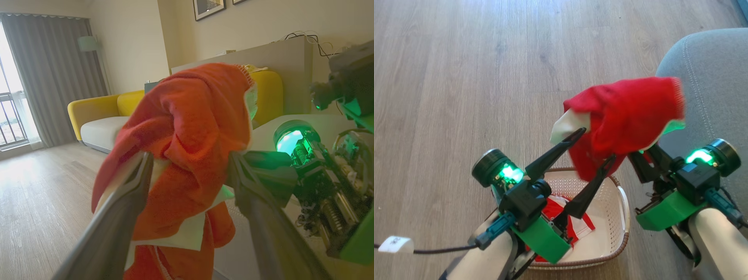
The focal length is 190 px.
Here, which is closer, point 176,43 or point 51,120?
point 176,43

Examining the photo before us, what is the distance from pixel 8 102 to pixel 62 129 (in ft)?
2.59

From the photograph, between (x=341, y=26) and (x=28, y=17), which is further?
(x=28, y=17)

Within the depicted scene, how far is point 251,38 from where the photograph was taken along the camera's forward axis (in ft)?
5.95

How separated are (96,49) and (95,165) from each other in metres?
2.42

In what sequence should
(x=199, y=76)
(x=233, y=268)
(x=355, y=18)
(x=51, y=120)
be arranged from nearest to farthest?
(x=199, y=76) → (x=233, y=268) → (x=355, y=18) → (x=51, y=120)

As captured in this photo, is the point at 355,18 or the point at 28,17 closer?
the point at 355,18

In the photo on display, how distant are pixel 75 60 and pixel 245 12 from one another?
9.298 feet

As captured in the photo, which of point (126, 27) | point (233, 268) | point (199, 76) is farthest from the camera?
point (126, 27)

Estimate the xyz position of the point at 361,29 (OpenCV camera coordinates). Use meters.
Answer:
(1.253, -0.800, 1.230)

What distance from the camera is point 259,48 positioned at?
4.809ft

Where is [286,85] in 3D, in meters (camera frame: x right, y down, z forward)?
(0.759, -0.418, 1.408)

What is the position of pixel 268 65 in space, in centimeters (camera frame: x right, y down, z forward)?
(64.3, -59.2, 145.7)

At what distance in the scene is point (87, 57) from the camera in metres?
3.33

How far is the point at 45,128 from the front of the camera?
3011mm

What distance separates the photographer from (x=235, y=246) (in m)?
0.48

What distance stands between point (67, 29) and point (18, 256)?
3.40m

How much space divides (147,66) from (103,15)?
125.8 centimetres

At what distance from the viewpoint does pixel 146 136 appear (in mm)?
122

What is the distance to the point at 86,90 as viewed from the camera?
3.37 metres

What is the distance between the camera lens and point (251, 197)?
79 mm

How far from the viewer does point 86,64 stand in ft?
10.92

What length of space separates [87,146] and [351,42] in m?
3.05
